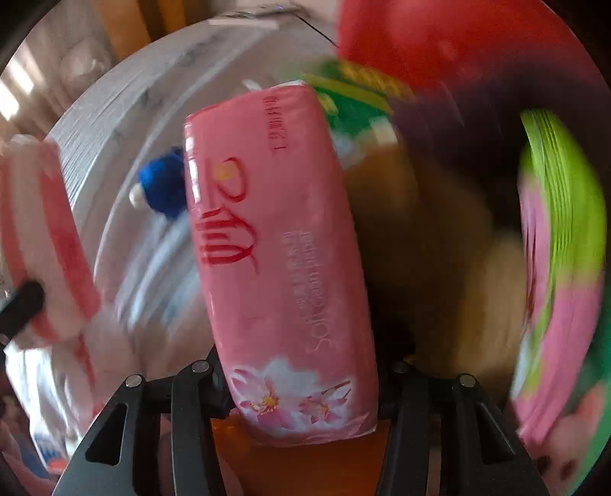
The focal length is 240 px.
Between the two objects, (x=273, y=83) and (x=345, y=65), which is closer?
(x=345, y=65)

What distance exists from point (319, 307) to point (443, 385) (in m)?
0.06

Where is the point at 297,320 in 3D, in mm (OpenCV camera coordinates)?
(0, 16, 61)

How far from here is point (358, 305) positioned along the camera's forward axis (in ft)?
0.20

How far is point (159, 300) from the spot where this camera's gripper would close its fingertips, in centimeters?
10.9

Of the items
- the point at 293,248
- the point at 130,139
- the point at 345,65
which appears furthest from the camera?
the point at 130,139

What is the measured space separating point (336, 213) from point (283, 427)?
0.07 metres

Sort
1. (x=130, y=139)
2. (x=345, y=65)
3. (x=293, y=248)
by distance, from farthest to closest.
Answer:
(x=130, y=139), (x=345, y=65), (x=293, y=248)

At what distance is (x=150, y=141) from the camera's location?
0.607 feet

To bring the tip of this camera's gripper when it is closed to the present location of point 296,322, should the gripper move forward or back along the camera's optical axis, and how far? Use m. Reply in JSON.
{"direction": "back", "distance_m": 0.069}

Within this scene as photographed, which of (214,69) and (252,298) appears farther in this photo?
(214,69)

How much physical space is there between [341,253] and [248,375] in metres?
0.04

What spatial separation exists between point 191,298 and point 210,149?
0.12 m

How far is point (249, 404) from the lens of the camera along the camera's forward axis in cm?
6.4

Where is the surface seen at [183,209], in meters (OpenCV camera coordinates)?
(-0.087, -0.038, 0.161)

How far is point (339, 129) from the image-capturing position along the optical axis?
15.9 centimetres

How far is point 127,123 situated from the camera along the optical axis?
7.54 inches

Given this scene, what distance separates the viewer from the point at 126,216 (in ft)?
0.55

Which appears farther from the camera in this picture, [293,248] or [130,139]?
[130,139]

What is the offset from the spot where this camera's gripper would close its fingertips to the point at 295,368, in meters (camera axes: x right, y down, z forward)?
(-0.002, -0.006, -0.068)

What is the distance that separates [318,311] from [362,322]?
0.045 feet

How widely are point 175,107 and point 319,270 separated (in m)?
0.26

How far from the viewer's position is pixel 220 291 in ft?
0.20

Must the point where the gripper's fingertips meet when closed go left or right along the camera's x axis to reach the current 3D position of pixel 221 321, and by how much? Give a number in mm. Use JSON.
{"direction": "left", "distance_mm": 23}

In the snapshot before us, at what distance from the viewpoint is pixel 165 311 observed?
0.501 ft

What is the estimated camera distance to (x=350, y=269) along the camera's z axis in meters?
0.06

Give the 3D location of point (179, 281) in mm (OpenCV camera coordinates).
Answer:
(-86, 15, 156)
